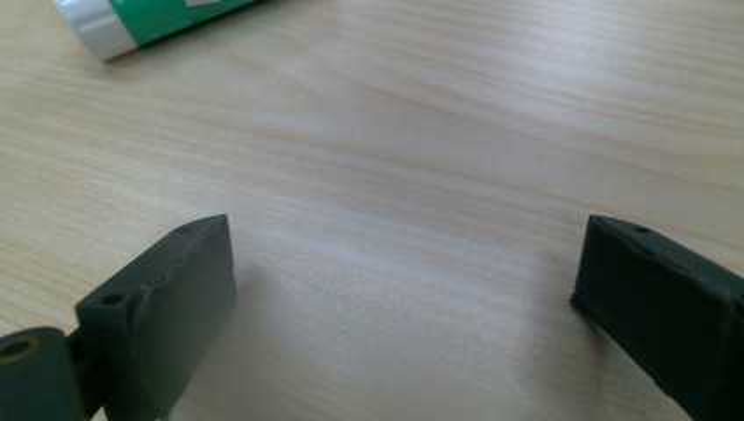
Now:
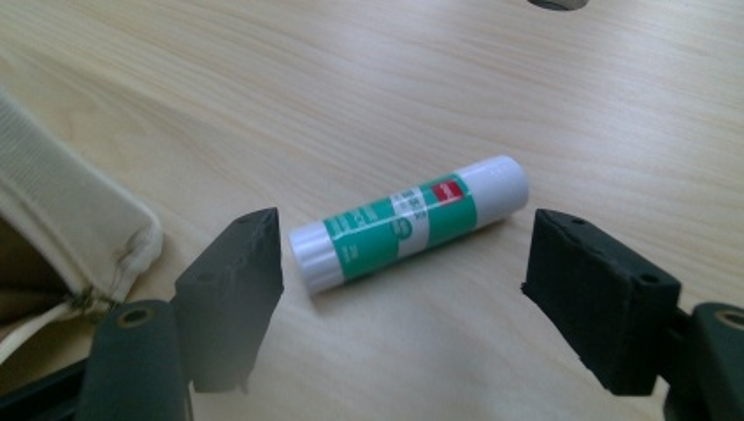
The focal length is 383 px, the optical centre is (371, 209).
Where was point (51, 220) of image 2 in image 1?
out of view
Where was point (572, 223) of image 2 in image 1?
on the gripper
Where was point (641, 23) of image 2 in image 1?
out of view
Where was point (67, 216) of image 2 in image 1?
out of view
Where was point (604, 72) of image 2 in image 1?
out of view
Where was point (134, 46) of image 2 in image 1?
out of view
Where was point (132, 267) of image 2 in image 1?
out of view
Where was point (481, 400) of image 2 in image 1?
[281, 122]
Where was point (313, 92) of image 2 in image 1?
out of view
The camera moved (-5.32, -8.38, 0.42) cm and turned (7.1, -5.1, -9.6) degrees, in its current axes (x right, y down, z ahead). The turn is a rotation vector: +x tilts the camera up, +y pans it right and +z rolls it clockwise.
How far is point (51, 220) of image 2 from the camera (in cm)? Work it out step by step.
In image 1: out of view, so can't triangulate
Depth by eye ≈ 10.5 cm
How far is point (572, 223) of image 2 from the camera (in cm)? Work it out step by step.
In image 1: it moves with the camera, so can't triangulate
Depth by eye ≈ 8.7 cm
